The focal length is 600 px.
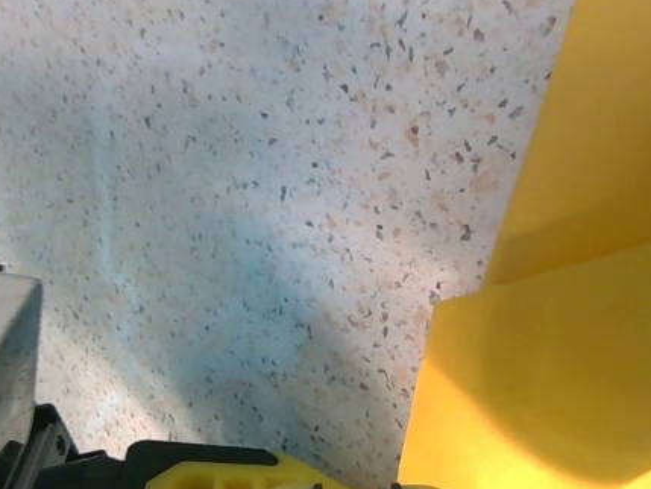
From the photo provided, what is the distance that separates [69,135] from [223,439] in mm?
145

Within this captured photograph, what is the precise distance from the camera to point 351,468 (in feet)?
0.541

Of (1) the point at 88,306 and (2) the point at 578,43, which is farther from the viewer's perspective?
(1) the point at 88,306

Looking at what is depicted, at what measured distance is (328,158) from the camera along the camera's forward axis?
153 mm

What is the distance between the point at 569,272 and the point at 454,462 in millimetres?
55

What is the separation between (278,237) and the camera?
17.2cm

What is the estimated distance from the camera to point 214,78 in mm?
182

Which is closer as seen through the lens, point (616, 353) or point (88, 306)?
point (616, 353)

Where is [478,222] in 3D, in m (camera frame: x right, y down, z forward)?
(0.032, -0.005, 0.124)

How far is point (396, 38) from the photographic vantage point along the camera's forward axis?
0.436ft

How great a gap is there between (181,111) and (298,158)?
5.7cm

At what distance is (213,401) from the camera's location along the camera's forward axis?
0.696 feet

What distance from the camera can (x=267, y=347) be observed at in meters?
0.184

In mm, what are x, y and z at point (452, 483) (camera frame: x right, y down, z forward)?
(30, 57, 135)

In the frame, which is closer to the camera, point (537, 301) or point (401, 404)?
point (537, 301)

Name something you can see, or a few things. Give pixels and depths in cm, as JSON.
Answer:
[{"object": "paper", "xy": [650, 316], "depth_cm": 9.6}]

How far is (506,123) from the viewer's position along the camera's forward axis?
117mm

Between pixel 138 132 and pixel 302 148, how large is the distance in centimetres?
8.6
